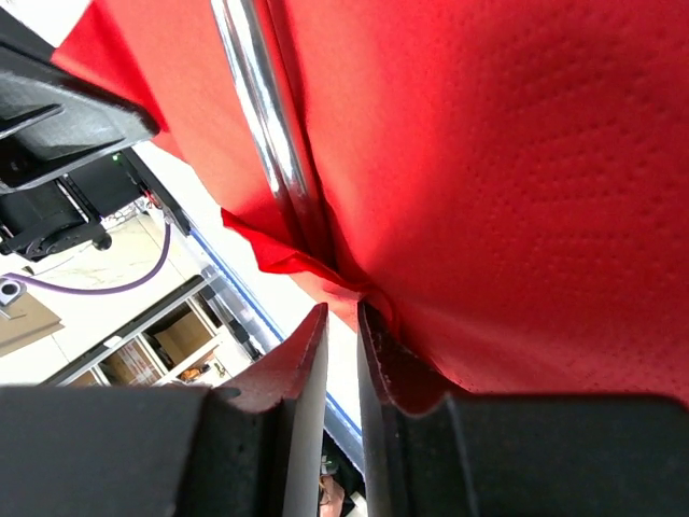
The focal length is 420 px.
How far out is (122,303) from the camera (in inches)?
103.45

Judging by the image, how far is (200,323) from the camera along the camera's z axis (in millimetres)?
2884

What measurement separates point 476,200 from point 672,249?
0.03 metres

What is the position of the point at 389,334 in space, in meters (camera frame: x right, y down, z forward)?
(0.011, 0.018, 0.110)

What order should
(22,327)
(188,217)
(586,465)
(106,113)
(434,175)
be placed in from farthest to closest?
(22,327) → (188,217) → (106,113) → (434,175) → (586,465)

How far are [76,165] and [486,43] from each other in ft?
0.62

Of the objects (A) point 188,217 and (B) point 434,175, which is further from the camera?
(A) point 188,217

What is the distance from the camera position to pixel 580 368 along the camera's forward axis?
9.2 cm

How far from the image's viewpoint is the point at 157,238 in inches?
110.80

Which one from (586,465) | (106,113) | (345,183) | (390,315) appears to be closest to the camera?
(586,465)

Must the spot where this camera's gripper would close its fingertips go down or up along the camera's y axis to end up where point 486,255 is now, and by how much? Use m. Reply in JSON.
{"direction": "up", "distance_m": 0.019}

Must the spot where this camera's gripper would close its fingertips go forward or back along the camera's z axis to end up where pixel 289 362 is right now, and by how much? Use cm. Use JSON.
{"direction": "back", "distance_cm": 5.8}

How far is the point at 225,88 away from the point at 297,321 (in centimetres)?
20.6

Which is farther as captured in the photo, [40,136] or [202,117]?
[40,136]

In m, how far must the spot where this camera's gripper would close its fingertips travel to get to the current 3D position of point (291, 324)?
0.20

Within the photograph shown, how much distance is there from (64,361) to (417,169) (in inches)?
116.95

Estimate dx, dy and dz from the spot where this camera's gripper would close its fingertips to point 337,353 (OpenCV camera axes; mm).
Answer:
(-4, 38, 110)

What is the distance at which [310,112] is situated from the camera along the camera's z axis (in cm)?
10.8

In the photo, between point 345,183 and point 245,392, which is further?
point 345,183

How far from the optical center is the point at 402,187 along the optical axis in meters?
0.10

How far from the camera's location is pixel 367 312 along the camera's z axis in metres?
0.13

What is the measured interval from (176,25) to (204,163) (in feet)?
0.20

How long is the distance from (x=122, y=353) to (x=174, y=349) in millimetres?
320

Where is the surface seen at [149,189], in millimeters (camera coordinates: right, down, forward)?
(-216, -83, 459)

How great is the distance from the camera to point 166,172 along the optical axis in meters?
0.36

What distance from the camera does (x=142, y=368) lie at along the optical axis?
8.676 ft

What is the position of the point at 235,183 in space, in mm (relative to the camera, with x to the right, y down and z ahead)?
(-45, -32, 169)
